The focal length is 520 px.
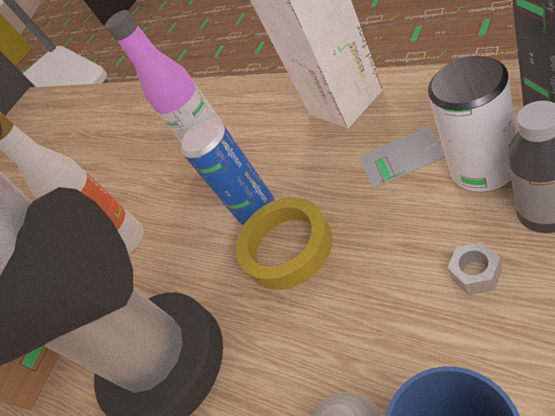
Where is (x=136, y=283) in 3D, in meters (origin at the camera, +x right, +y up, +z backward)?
(-0.176, -0.095, -0.643)

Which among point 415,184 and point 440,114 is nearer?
point 440,114

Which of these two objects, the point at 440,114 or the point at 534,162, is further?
the point at 440,114

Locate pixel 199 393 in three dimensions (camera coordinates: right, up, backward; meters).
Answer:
(-0.075, -0.177, -0.493)

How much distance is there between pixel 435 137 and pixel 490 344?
0.810ft

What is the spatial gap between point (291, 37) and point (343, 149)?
147 mm

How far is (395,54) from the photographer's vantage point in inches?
66.70

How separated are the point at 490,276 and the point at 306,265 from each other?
0.174 m

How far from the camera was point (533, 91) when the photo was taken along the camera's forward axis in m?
0.462

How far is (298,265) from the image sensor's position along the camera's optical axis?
52.3 cm

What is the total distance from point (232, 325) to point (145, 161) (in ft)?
1.168

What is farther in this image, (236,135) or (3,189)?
(236,135)

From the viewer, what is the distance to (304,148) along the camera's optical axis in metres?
0.662

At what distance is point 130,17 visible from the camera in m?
0.561

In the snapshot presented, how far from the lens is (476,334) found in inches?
17.06

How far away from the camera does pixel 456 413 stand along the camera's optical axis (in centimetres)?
38.3

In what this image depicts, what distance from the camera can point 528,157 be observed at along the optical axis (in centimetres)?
39.9

